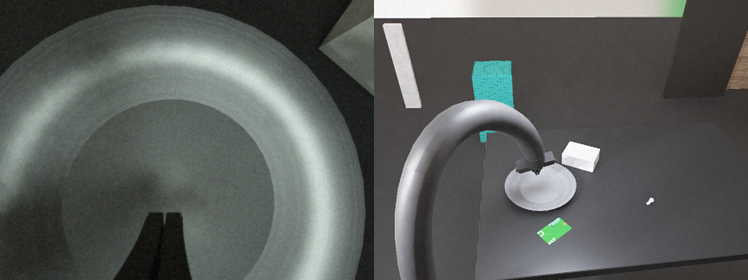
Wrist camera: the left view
What's the distance between the spot at (86,149) and the plate at (173,146)? Answer in a sentence. -> distance from the spot at (86,149) to the plate at (173,146) is roughly 52 mm
How far is the plate at (173,146) from me, looking through this camera? Answer in a sentence. -> The plate at (173,146) sits 163 mm from the camera.
Please tell me the depth of the spot at (312,216) as seen from the camera. Answer in a sentence. -> The spot at (312,216) sits 166 mm from the camera.
Which of the two, the spot at (180,142) or the spot at (20,87), is further from the camera? Answer in a sentence. -> Between the spot at (180,142) and the spot at (20,87), the greater distance from the camera belongs to the spot at (180,142).
